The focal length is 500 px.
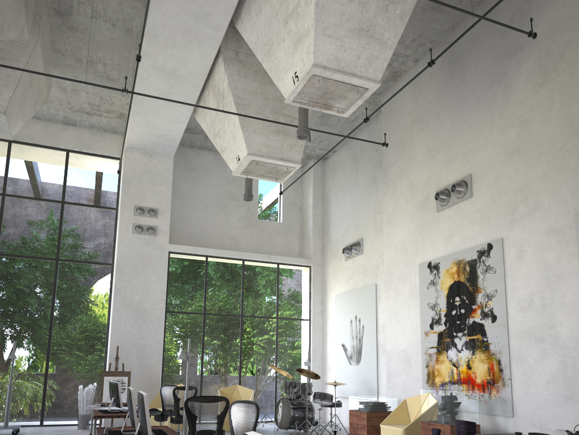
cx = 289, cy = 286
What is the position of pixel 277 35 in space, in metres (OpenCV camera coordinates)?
(-0.20, -4.07, 8.08)

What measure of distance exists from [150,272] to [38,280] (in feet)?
46.7

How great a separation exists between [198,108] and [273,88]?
2556mm

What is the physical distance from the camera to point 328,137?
49.7 ft

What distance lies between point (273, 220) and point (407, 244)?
30.7 m

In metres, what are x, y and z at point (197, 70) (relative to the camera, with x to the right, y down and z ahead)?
(-1.96, -4.61, 10.60)

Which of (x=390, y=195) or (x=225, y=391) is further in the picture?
(x=225, y=391)

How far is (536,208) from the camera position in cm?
801

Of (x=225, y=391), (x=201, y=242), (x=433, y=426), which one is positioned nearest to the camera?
(x=433, y=426)

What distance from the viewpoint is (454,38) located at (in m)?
10.3

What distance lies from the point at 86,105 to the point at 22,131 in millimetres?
2220

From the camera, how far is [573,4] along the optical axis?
7655mm

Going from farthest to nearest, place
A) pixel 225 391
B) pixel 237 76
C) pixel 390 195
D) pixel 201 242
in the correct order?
pixel 201 242
pixel 225 391
pixel 390 195
pixel 237 76

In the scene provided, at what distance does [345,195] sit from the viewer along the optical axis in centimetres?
1525

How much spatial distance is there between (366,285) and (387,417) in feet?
15.8

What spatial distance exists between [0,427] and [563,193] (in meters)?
12.3

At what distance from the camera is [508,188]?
8581 millimetres

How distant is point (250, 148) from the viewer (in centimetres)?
1007

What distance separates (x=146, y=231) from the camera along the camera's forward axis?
14.2 meters

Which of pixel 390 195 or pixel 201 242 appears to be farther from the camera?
pixel 201 242

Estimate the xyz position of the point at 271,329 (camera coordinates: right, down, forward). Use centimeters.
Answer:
(-120, 287, 3342)

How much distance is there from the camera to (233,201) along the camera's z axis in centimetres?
1619

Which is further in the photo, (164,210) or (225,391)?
(164,210)
